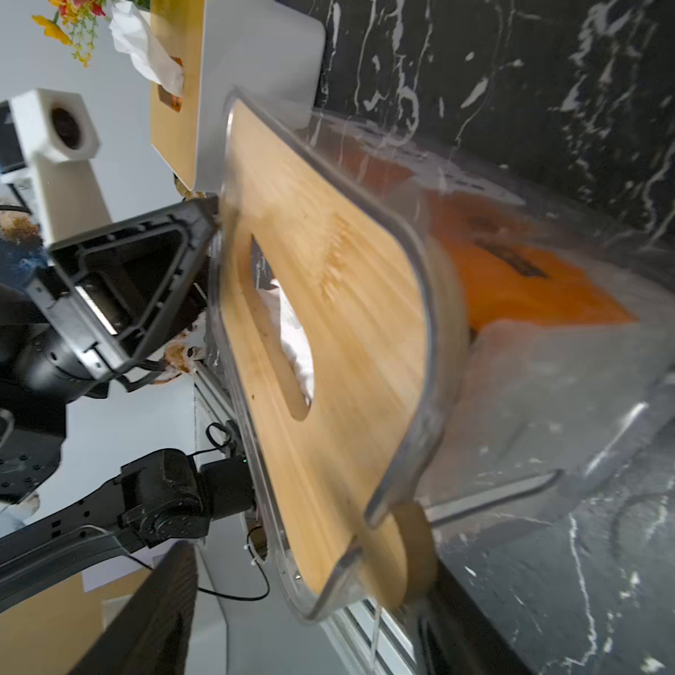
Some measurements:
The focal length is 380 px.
Question: How far does the tissue paper near (134,40) sit to either side of the jaws? I need it in cm. Count right as positive.
Answer: -12.6

Question: How should the TCP move vertically in its camera image, up or down, to point straight at the tissue paper near (134,40)?
Answer: up

Question: Compute the distance along the gripper's forward axis from the finger tips to the tissue paper near (134,40). I need it in cm.
Answer: 28.0

